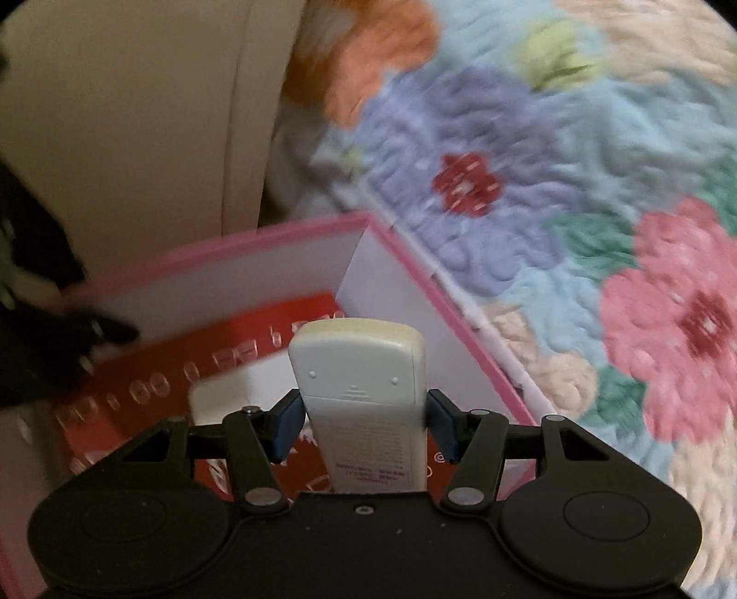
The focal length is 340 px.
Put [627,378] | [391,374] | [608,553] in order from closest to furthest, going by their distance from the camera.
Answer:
1. [608,553]
2. [391,374]
3. [627,378]

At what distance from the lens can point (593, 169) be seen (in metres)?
0.161

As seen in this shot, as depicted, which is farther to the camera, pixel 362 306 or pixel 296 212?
pixel 296 212

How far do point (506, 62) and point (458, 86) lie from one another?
3.7cm

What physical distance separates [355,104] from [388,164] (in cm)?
5.1

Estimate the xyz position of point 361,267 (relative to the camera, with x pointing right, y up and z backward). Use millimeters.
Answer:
(-3, 42, -266)

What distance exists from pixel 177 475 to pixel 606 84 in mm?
260

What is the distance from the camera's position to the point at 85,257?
0.627ft

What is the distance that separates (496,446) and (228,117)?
226mm

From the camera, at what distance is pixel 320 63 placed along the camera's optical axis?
0.661 feet

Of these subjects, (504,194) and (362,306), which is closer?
(504,194)

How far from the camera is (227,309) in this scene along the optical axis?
0.761 feet

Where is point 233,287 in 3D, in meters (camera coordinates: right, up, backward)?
(-0.088, 0.022, -0.218)

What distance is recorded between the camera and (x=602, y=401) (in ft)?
0.623

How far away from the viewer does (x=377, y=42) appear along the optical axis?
0.179 m

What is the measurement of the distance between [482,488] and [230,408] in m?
0.177

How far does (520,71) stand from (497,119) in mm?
36

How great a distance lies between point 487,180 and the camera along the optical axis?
0.665ft

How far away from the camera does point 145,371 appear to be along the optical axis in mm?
195

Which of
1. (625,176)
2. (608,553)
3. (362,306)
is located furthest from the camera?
(362,306)

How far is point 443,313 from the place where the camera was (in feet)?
0.711

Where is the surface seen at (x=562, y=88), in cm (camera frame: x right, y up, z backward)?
(11.6, 13.6, -14.2)

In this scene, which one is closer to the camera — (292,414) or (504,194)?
(292,414)
